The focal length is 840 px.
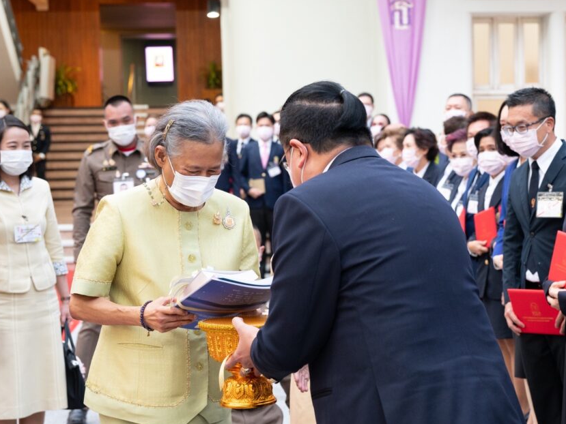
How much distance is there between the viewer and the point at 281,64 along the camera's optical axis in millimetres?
13222

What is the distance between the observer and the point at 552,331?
3775 mm

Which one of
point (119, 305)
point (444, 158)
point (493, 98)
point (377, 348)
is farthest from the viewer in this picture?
point (493, 98)

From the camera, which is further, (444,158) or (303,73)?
(303,73)

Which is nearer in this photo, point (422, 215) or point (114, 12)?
point (422, 215)

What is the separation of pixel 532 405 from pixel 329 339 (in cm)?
250

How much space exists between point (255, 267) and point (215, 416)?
463 mm

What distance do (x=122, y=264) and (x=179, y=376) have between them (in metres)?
0.35

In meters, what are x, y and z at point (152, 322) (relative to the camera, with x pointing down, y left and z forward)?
(0.29, 0.34, 2.22)

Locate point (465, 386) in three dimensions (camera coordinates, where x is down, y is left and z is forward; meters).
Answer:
(0.37, -0.39, 1.79)

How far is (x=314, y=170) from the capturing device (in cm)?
198

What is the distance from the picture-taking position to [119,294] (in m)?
2.41

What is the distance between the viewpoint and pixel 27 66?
20222 mm

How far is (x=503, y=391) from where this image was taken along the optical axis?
6.04 ft

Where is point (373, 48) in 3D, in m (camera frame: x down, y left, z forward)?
(-2.59, -1.42, 13.31)

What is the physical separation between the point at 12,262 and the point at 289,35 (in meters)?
9.70

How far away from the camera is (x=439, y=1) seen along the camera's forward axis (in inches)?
458

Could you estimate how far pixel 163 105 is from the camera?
2494 centimetres

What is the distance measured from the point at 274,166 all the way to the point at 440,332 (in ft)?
27.1

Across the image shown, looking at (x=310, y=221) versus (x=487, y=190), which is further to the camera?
(x=487, y=190)

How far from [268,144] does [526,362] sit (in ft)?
22.1

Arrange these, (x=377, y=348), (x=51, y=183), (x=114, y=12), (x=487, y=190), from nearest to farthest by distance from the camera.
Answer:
1. (x=377, y=348)
2. (x=487, y=190)
3. (x=51, y=183)
4. (x=114, y=12)

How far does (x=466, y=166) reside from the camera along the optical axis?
17.4 feet
